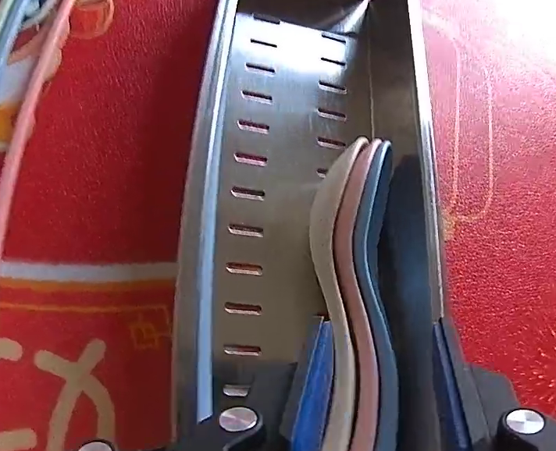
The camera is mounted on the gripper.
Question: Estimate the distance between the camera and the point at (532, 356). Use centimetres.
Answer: 21.8

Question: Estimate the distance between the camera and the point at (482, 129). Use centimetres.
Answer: 25.6

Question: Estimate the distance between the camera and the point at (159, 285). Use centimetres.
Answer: 17.9

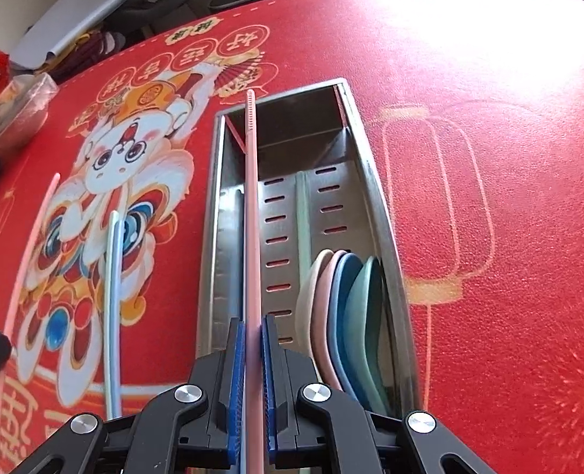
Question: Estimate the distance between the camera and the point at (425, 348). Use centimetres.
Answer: 15.4

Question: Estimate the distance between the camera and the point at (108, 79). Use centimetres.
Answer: 45.0

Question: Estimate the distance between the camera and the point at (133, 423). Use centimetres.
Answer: 6.2

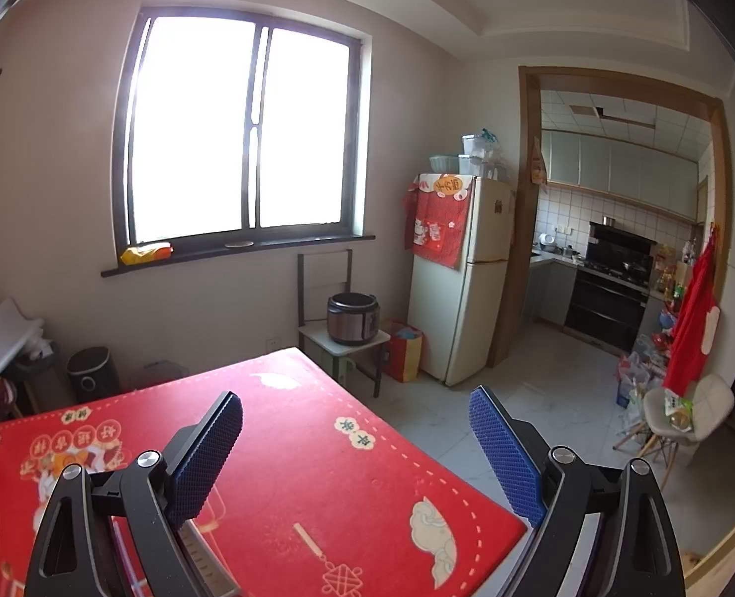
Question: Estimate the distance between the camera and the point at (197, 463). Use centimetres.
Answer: 7.5

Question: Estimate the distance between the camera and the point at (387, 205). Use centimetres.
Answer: 194.8

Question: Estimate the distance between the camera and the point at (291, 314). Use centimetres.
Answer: 171.8

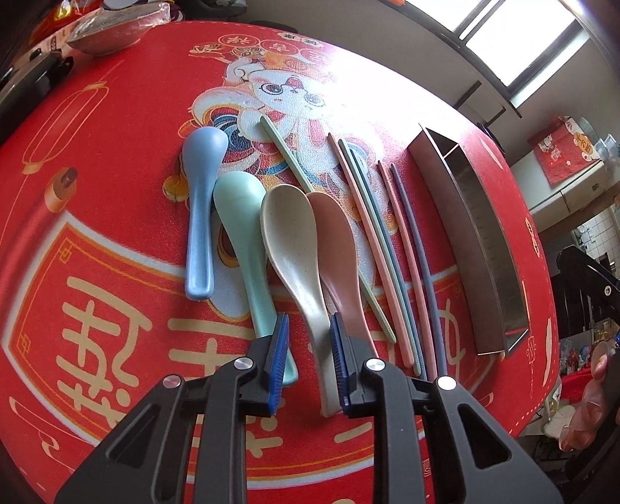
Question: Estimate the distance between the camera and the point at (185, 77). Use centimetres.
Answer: 19.2

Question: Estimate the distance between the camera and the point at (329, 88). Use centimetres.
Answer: 26.8

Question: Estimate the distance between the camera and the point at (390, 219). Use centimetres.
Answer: 20.6

